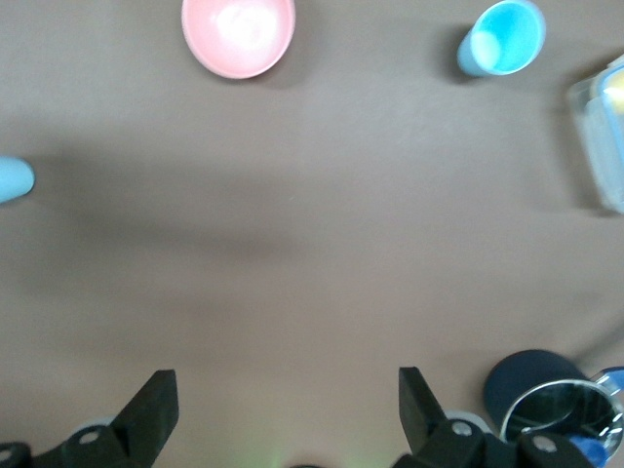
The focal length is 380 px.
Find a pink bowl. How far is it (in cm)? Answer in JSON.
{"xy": [237, 38], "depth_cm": 50.7}
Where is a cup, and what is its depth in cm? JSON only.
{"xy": [16, 171], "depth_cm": 54.1}
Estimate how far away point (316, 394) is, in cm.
65.1
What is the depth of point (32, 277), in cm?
62.3
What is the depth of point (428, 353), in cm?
62.1
